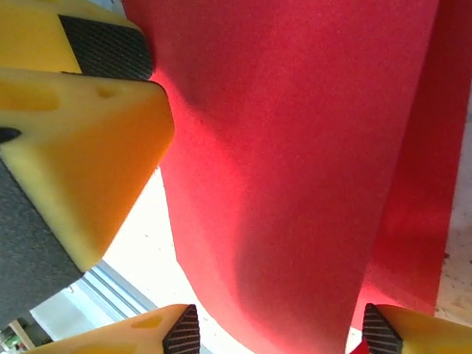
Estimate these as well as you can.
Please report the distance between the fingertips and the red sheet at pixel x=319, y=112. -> 2.0 in
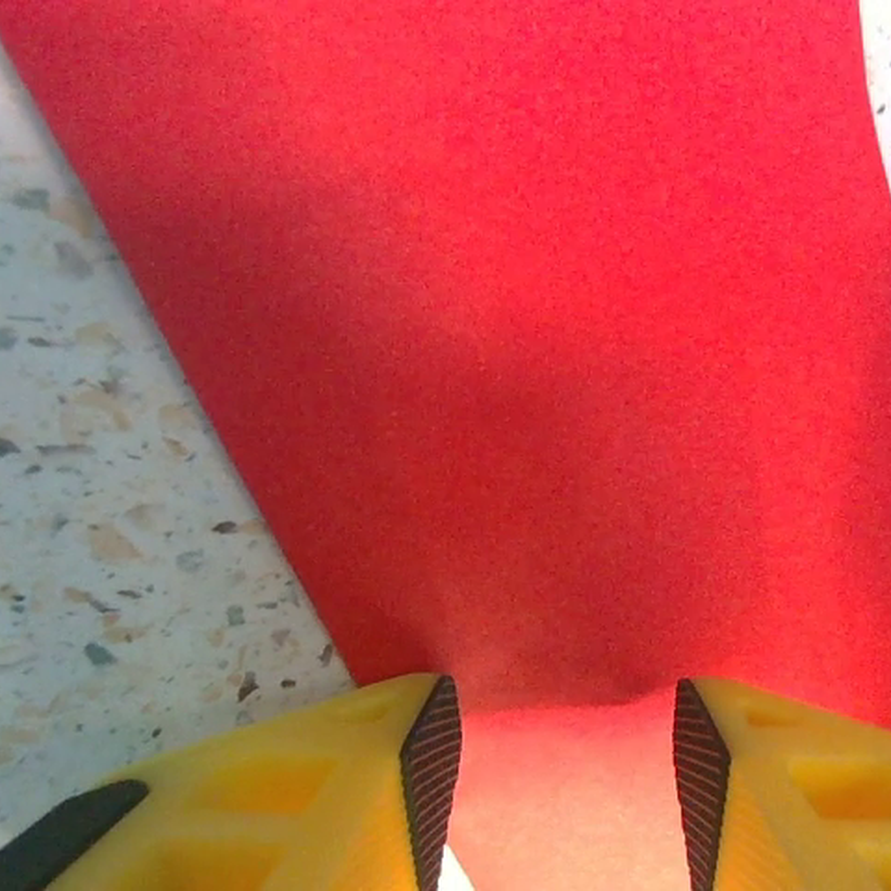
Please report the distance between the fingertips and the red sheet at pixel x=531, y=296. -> 2.1 in
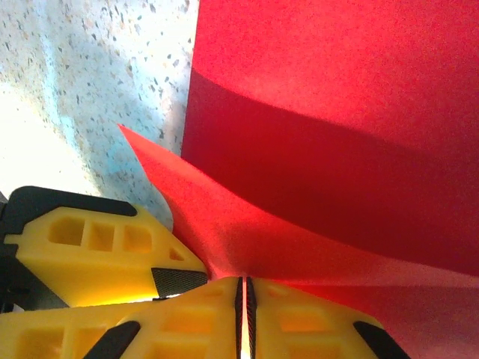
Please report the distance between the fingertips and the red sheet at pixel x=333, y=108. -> 2.4 in
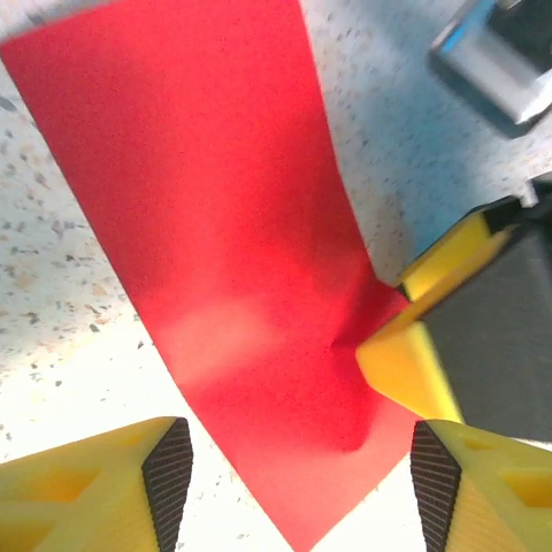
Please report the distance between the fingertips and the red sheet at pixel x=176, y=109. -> 4.5 in
